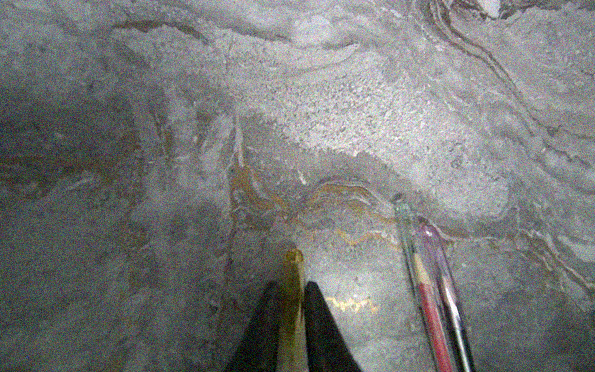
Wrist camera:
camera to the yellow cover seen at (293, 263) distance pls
roughly 0.097 m
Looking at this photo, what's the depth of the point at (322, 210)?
roughly 0.101 m
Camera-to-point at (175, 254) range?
roughly 0.087 m
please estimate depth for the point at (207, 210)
roughly 0.090 m
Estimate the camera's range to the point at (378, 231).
roughly 0.107 m
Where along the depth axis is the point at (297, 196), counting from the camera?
roughly 0.099 m
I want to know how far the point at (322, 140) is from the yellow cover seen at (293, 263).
roughly 0.055 m
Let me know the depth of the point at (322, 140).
roughly 0.103 m
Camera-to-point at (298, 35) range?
roughly 0.103 m
